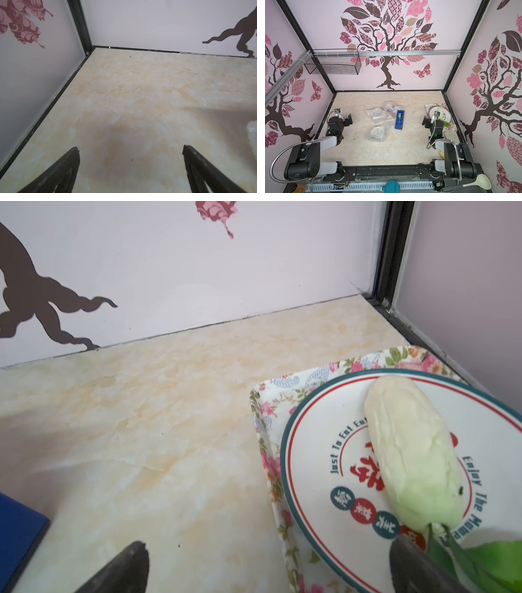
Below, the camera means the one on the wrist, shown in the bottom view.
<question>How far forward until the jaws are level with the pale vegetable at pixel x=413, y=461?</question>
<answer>79 millimetres.</answer>
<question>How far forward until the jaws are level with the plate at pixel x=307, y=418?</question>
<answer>154 millimetres.</answer>
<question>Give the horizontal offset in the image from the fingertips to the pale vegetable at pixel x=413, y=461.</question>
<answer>100 millimetres right.</answer>
